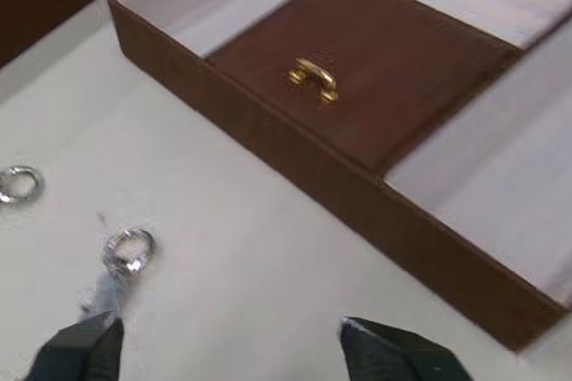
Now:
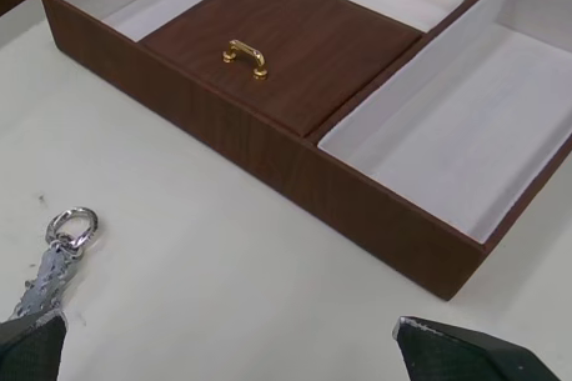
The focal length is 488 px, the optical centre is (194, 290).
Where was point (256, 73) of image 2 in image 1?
[325, 96]
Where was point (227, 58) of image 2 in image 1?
[296, 78]
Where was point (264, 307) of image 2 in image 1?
[318, 347]
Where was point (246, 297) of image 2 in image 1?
[300, 335]
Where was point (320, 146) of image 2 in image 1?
[385, 180]
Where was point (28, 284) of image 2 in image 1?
[83, 308]
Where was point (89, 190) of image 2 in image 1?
[148, 208]
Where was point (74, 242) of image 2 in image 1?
[129, 266]
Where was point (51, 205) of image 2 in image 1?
[110, 224]
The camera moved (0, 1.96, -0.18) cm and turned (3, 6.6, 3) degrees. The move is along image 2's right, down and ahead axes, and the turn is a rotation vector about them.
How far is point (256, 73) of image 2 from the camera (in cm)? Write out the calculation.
Same point in image 1: (325, 96)
Lens distortion: small
Without the rotation = (325, 96) rotated by (-3, -6.6, -3) degrees = (255, 124)
Shift in y = 124 - 73 = 51 px
Pixels from centre = 124 - 290 = -166 px
Depth = (focal length * move down - pixels from centre * move ahead) / shift = (488 * 1.96 - (-166) * (-0.18)) / 51 = (956.48 - 29.88) / 51 = 926.6 / 51 = 18.2 cm
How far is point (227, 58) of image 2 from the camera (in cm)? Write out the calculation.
Same point in image 1: (296, 78)
Lens distortion: small
Without the rotation = (296, 78) rotated by (-3, -6.6, -3) degrees = (227, 107)
Shift in y = 107 - 58 = 49 px
Pixels from centre = 107 - 290 = -183 px
Depth = (focal length * move down - pixels from centre * move ahead) / shift = (488 * 1.96 - (-183) * (-0.18)) / 49 = (956.48 - 32.94) / 49 = 923.54 / 49 = 18.8 cm
